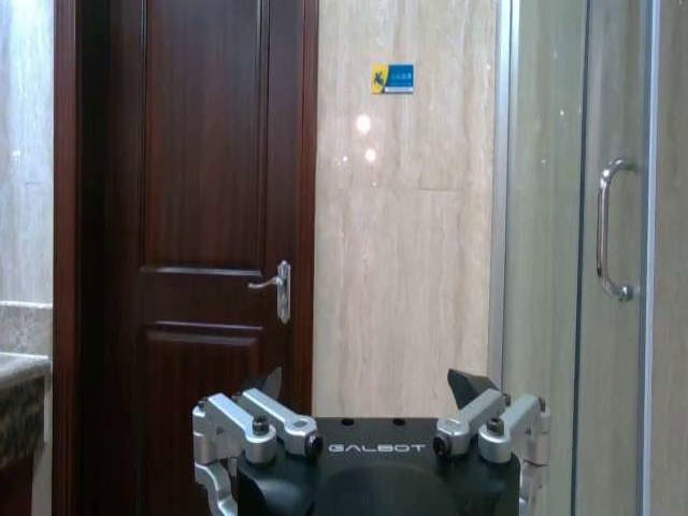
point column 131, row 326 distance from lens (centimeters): 117.5
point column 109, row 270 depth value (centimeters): 118.0
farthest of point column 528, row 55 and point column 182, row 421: point column 182, row 421
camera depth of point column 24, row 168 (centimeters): 110.8
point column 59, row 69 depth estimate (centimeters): 106.5
